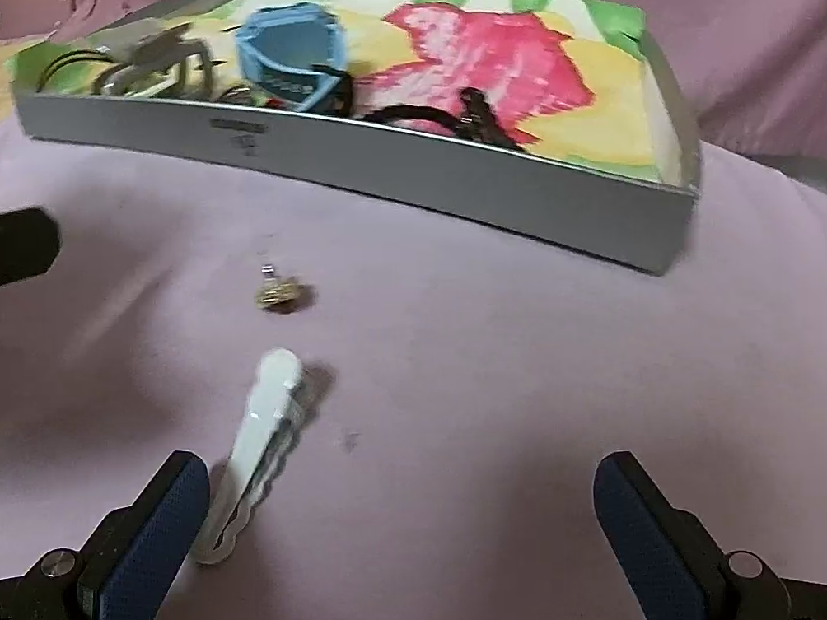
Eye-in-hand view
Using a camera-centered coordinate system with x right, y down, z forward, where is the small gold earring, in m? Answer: [-0.035, -0.008, 0.151]
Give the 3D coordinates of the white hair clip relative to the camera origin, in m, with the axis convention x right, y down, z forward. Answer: [-0.034, 0.032, 0.120]
